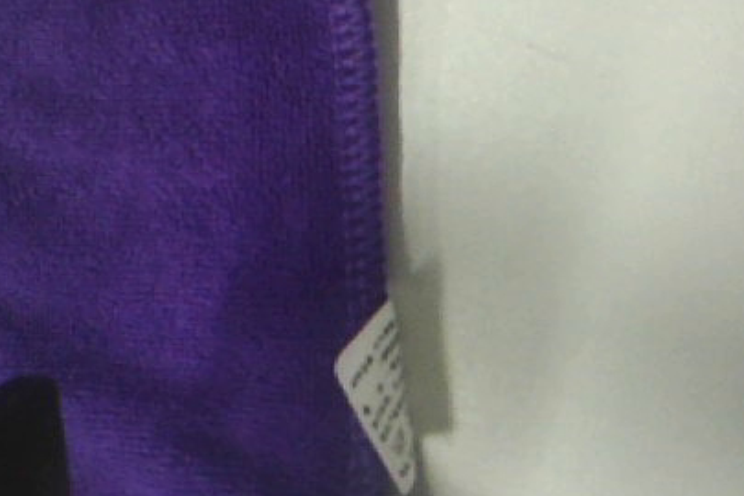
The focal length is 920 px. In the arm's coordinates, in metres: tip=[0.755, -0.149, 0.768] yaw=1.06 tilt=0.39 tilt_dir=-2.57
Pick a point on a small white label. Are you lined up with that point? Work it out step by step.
Small white label: pixel (386, 414)
Going straight down, the gripper lands at: (444, 408)
Error right in the image ≈ -0.005 m
Error up in the image ≈ 0.002 m
Image right, in the arm's axes = (cos(yaw), sin(yaw)) = (cos(1.06), sin(1.06)) = (0.489, 0.872)
Image up, in the arm's axes = (-sin(yaw), cos(yaw)) = (-0.872, 0.489)
Move = error right * image right + error up * image up = -0.005 * (0.489, 0.872) + 0.002 * (-0.872, 0.489) = (-0.004, -0.003) m
Target = tip + move = (0.755, -0.149) + (-0.004, -0.003) = (0.751, -0.152) m
Length of the move = sqrt((-0.004)^2 + (-0.003)^2) = 0.005 m
Lined up (within 0.02 m)? 0.005 < 0.02, so yes
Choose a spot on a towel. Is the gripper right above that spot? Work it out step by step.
Towel: pixel (89, 212)
Going straight down, the gripper lands at: (444, 408)
Error right in the image ≈ -0.055 m
Error up in the image ≈ 0.024 m
Image right, in the arm's axes = (cos(yaw), sin(yaw)) = (cos(1.06), sin(1.06)) = (0.489, 0.872)
Image up, in the arm's axes = (-sin(yaw), cos(yaw)) = (-0.872, 0.489)
Move = error right * image right + error up * image up = -0.055 * (0.489, 0.872) + 0.024 * (-0.872, 0.489) = (-0.048, -0.036) m
Target = tip + move = (0.755, -0.149) + (-0.048, -0.036) = (0.707, -0.185) m
Length of the move = sqrt((-0.048)^2 + (-0.036)^2) = 0.060 m
Lined up (within 0.02 m)? 0.060 >= 0.02, so no
